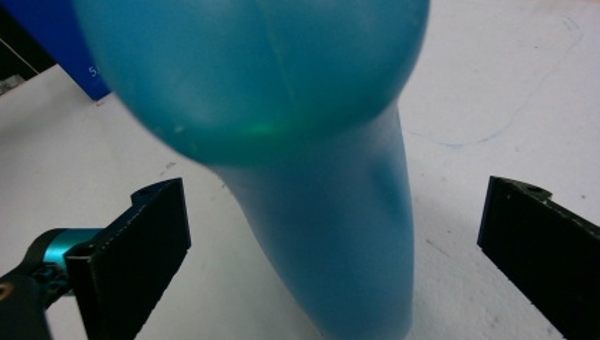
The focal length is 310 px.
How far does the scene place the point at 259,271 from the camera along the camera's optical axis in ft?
0.59

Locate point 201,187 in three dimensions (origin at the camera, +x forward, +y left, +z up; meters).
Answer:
(0.235, 0.075, -0.014)

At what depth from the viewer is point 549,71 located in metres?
0.22

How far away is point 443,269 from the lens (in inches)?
6.06

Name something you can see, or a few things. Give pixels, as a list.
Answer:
- bottle (319, 213)

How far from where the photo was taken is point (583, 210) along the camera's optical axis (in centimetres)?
15.5

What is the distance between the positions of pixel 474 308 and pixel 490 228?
0.07 m

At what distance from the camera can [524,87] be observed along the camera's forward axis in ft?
0.71

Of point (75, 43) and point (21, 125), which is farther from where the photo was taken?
point (21, 125)

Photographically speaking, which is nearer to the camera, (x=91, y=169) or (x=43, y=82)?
(x=91, y=169)

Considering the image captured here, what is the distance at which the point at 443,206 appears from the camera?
0.18 m

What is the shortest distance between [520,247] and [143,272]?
0.09 metres

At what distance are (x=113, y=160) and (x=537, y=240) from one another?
31.7 centimetres

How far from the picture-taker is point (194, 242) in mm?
203

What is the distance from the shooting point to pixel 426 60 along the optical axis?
0.27 m

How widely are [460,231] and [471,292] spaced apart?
3.2 centimetres

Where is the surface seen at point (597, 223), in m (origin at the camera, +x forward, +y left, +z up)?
(0.150, -0.146, -0.026)

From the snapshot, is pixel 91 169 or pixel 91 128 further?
pixel 91 128
